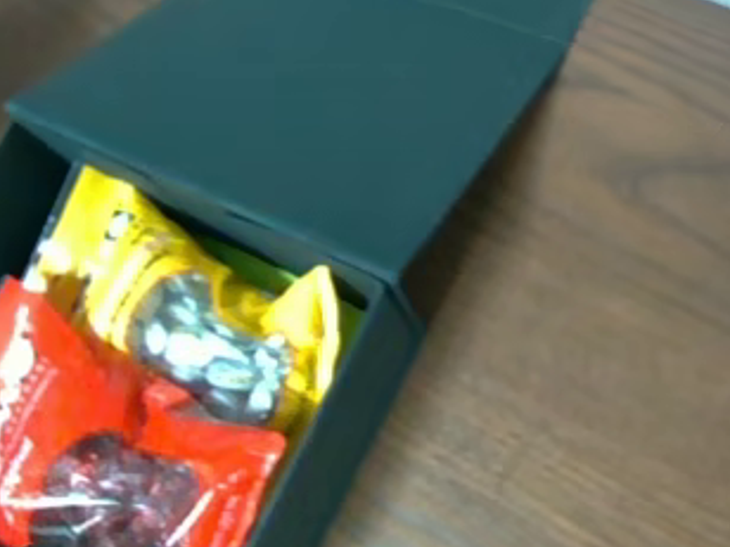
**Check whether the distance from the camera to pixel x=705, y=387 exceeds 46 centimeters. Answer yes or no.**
no

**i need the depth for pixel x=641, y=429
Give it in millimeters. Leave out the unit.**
333

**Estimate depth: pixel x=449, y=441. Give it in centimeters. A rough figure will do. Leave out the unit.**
35

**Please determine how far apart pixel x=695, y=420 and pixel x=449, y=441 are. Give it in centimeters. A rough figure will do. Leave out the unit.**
11

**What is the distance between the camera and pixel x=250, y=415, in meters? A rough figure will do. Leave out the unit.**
0.32

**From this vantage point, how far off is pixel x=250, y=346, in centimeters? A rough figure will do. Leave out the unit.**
33

